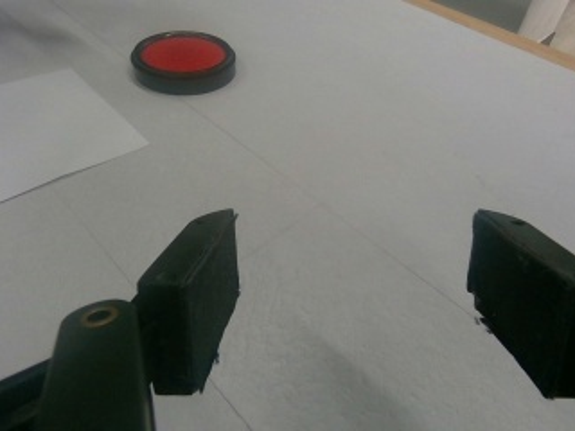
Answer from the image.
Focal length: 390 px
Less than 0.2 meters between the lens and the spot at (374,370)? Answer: Yep
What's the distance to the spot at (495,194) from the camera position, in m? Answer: 0.209
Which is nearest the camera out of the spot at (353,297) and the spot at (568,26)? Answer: spot at (353,297)
